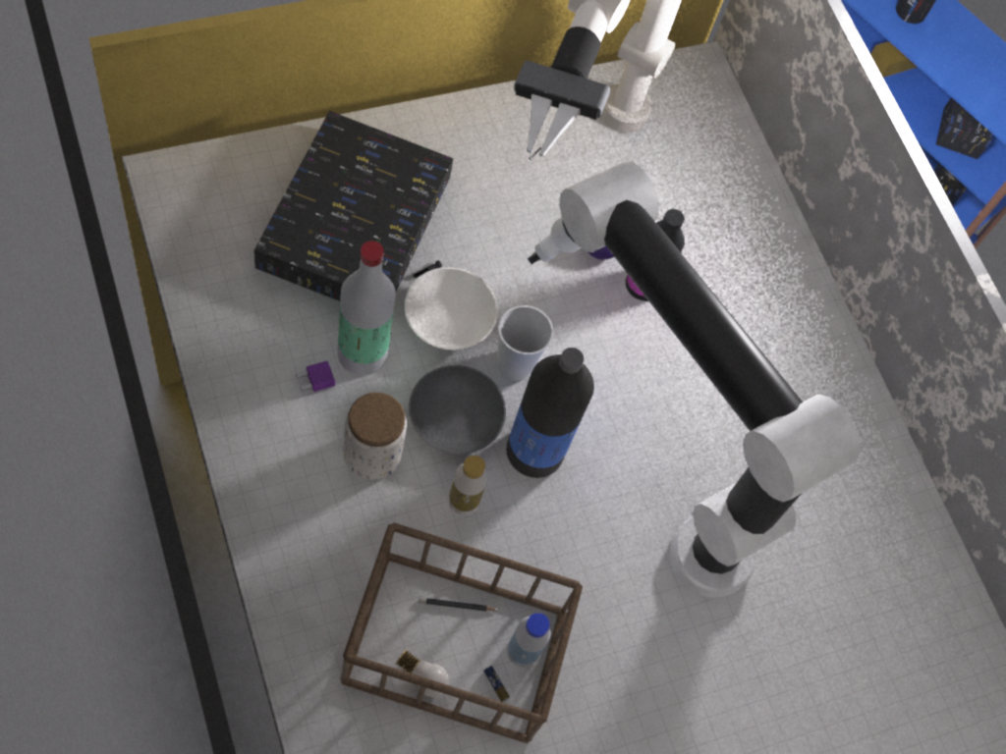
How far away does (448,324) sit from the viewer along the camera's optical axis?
2124mm

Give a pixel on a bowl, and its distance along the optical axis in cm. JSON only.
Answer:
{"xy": [451, 308], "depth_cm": 213.7}

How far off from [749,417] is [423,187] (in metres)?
0.738

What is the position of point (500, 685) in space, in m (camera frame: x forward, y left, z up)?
(1.880, 0.003, -0.422)

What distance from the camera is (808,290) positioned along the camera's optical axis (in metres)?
2.245

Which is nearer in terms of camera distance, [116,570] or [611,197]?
[611,197]

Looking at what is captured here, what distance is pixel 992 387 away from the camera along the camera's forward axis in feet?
6.291

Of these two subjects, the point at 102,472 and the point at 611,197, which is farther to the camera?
the point at 102,472

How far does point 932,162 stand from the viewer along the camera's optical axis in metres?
2.995

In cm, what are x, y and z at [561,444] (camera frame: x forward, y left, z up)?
(193.1, -8.2, -9.4)

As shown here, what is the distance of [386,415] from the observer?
190.3cm

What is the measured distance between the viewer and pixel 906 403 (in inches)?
84.32

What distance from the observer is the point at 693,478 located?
2070 millimetres

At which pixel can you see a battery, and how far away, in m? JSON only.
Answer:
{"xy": [496, 683], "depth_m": 1.880}

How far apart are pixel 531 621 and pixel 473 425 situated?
0.366m

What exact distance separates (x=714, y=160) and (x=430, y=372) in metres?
0.654

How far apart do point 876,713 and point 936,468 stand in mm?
393

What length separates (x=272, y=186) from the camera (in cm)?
219.5

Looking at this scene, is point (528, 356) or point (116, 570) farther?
point (116, 570)
